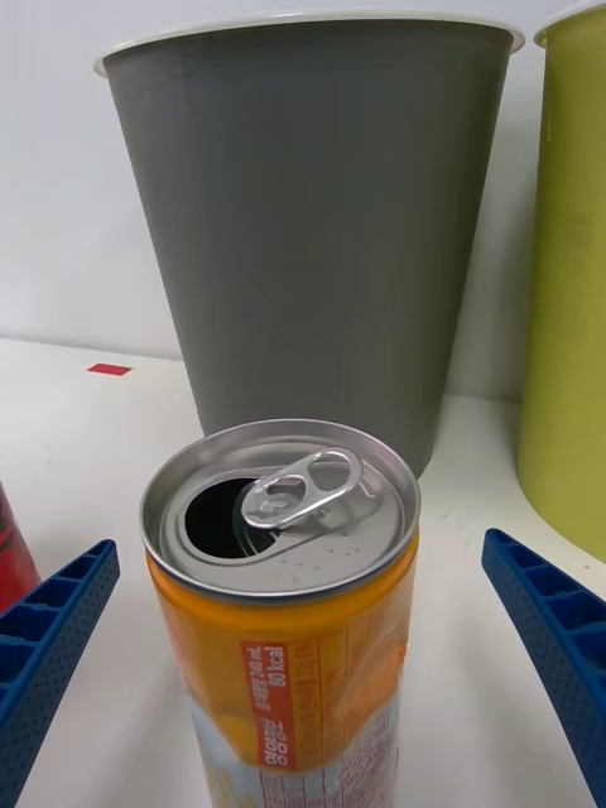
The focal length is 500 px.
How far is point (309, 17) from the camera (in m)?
0.16
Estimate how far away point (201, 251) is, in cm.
22.3
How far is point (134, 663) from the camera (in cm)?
20.7
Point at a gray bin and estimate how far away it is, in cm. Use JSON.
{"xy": [297, 220], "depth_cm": 20.2}
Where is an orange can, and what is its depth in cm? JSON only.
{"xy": [284, 590], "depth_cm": 7.1}
